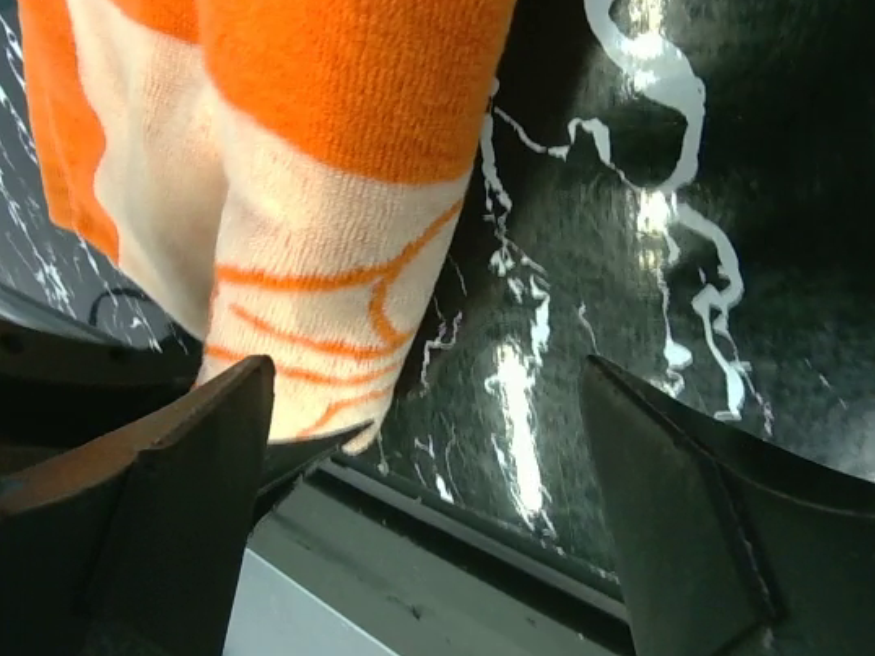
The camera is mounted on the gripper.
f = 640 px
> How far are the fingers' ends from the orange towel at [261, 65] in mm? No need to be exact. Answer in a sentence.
I estimate 75 mm.
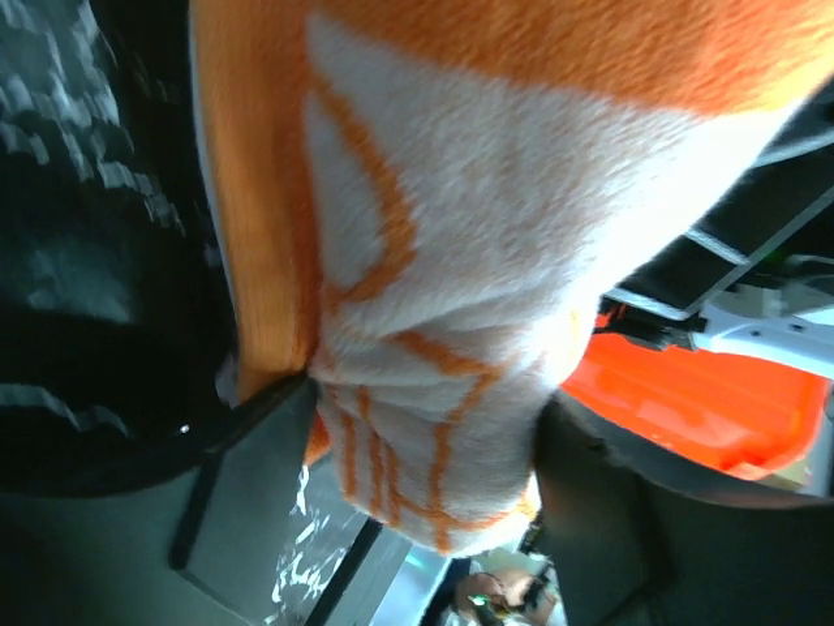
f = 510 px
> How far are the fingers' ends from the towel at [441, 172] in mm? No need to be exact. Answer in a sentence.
I estimate 88 mm.
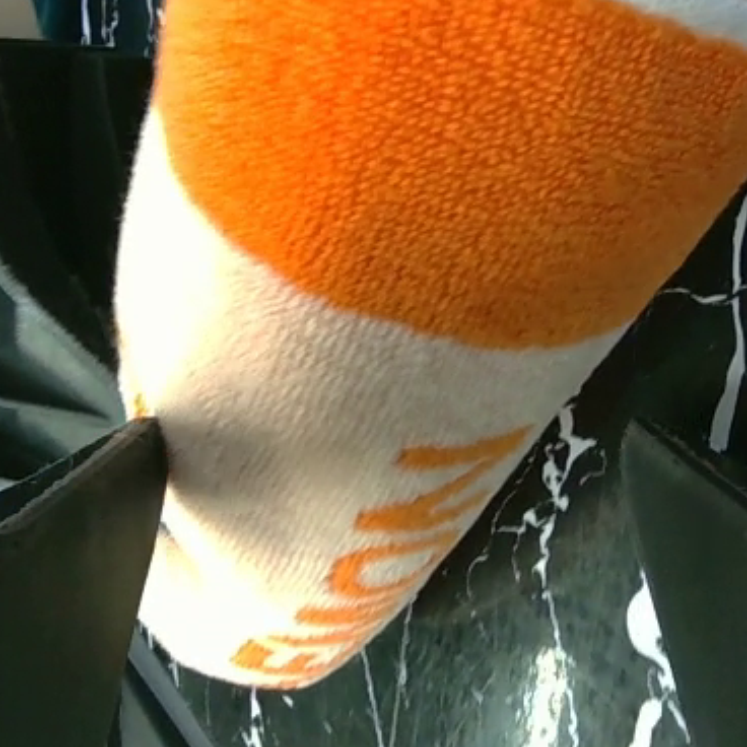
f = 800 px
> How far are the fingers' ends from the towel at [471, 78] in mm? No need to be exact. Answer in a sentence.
I estimate 78 mm.
